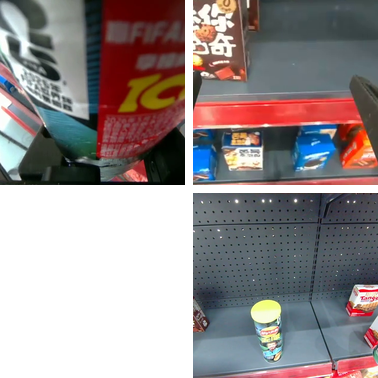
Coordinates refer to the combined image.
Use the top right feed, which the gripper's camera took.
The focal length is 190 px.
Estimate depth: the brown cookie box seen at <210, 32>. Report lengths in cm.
Around 20.5 centimetres.
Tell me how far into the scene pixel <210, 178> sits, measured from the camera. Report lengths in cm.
Around 51.1 centimetres.
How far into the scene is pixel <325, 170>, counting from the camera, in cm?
Around 58.3 centimetres.
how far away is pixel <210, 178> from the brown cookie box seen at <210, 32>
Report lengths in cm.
Around 45.2 centimetres.
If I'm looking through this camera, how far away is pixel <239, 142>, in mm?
Around 459 millimetres.
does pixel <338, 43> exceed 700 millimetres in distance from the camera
Nope.
